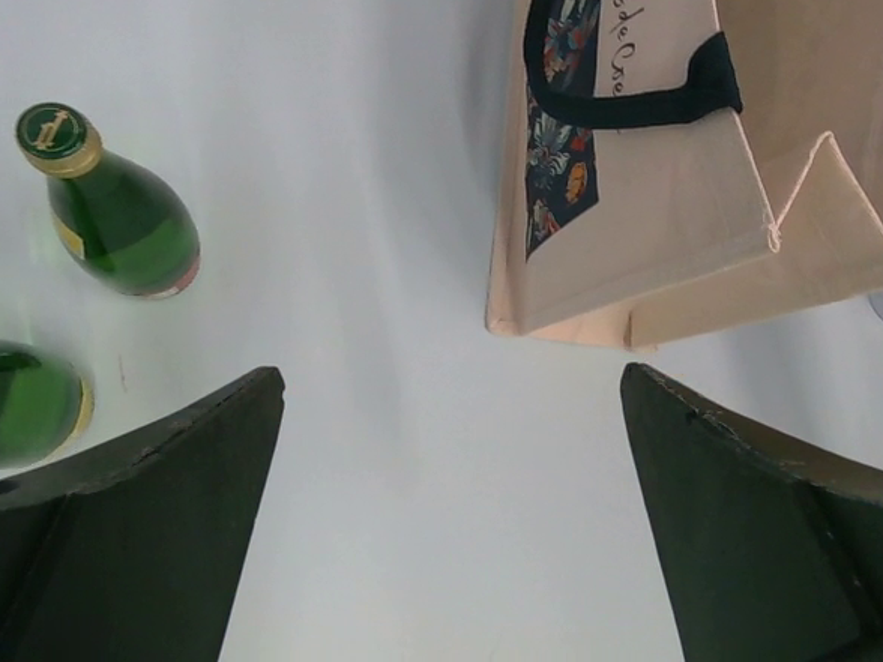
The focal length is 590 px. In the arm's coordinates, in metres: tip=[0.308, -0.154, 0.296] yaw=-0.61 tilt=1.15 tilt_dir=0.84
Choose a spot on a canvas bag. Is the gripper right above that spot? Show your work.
Canvas bag: at (647, 225)
Going straight down, the gripper lands at: (352, 430)
Gap right in the image: about 0.129 m
Gap up in the image: about 0.094 m
Image right, in the arm's axes = (cos(yaw), sin(yaw)) = (cos(-0.61), sin(-0.61)) = (0.820, -0.573)
Image up, in the arm's axes = (-sin(yaw), cos(yaw)) = (0.573, 0.820)
Move = gap right * image right + gap up * image up = 0.129 * (0.820, -0.573) + 0.094 * (0.573, 0.820) = (0.160, 0.003) m
Target = tip + move = (0.308, -0.154) + (0.160, 0.003) = (0.468, -0.151) m
Length of the move = sqrt(0.160^2 + 0.003^2) = 0.160 m
Lined up (within 0.02 m)? 0.160 >= 0.02, so no
